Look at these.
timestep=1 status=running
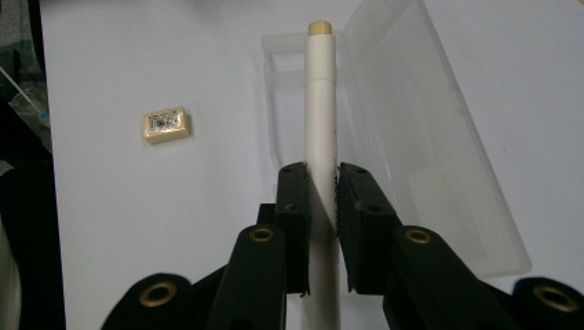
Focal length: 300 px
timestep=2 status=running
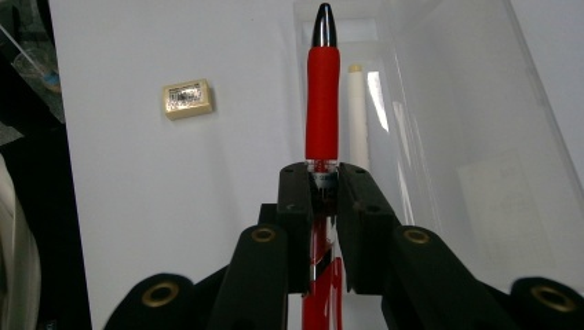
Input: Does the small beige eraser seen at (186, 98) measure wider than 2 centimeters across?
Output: Yep
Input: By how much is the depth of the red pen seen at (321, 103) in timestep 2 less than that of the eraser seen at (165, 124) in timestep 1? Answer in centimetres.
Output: 14.0 centimeters
